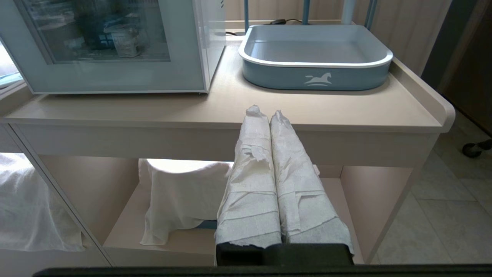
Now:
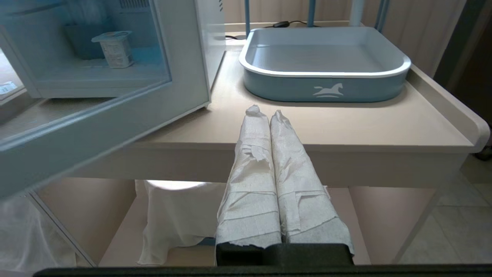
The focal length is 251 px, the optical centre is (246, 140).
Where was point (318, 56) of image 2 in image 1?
[312, 51]
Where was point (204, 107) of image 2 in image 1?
[206, 93]
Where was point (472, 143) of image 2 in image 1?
[441, 124]
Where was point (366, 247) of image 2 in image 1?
[354, 228]
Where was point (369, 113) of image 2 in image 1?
[354, 100]
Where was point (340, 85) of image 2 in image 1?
[329, 74]
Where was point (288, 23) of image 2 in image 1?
[285, 21]
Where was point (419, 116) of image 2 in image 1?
[399, 102]
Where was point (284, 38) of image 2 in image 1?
[280, 34]
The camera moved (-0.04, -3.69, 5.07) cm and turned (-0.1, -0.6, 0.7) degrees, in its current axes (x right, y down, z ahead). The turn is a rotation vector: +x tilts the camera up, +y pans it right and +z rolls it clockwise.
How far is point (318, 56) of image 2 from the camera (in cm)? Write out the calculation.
Same point in image 1: (312, 51)
Lens distortion: small
Corrected for the turn = (312, 51) rotated by (0.1, 0.6, -0.7) degrees = (314, 49)
Parallax in y = 49 - 56 = -7 px, too small to triangulate
Depth ~ 69.0 cm
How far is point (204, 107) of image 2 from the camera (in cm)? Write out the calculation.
Same point in image 1: (206, 93)
Lens distortion: small
Corrected for the turn = (206, 93) rotated by (0.1, 0.6, -0.7) degrees = (208, 93)
Parallax in y = 93 - 107 = -14 px
Pixels from centre = 93 - 140 = -47 px
Depth = (focal length * move down - pixels from centre * move ahead) / parallax = (251 * (-3.69) - (-47) * 5.07) / (-14) = (-926.19 - (-238.29)) / (-14) = -687.9 / (-14) = 49.1 cm
